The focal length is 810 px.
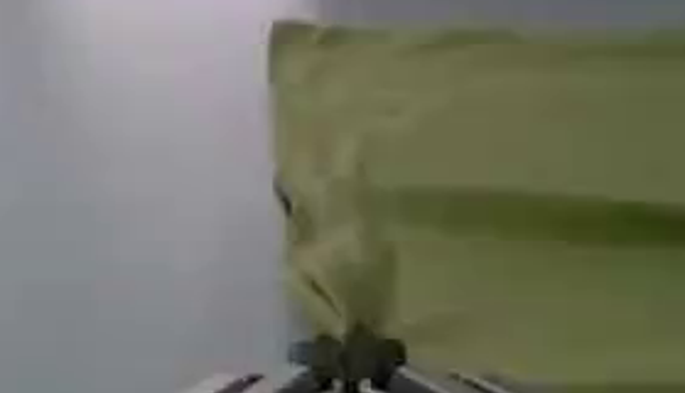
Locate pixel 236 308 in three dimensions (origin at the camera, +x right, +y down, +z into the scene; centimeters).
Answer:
(-3.4, 3.5, 26.0)

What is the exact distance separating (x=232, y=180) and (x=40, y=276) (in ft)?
0.29

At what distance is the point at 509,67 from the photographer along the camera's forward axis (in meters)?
0.43

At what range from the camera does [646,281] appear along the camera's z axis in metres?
0.27

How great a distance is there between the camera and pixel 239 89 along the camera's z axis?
408 mm

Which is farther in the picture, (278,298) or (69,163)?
(69,163)

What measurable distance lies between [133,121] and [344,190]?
122 mm

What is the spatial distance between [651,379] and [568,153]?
0.13 metres

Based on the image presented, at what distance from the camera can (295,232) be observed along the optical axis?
28.8 centimetres

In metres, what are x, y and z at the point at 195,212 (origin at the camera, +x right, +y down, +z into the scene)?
(-0.056, 0.006, 0.308)

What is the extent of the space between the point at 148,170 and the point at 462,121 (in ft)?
0.46

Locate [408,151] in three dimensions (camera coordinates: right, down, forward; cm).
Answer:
(2.7, -1.9, 34.2)

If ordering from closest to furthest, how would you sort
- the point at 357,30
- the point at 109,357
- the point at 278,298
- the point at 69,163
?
the point at 109,357 < the point at 278,298 < the point at 69,163 < the point at 357,30

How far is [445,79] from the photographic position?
0.41 m

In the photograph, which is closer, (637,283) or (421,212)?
(637,283)

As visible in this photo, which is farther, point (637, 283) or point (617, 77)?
point (617, 77)

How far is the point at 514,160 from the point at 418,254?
79mm

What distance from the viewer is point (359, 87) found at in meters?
0.41

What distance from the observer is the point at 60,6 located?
0.52 metres

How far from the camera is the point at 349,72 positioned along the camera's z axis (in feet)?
1.38

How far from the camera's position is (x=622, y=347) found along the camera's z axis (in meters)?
0.24

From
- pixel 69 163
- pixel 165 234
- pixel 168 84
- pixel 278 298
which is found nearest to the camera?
pixel 278 298

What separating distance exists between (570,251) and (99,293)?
0.528ft
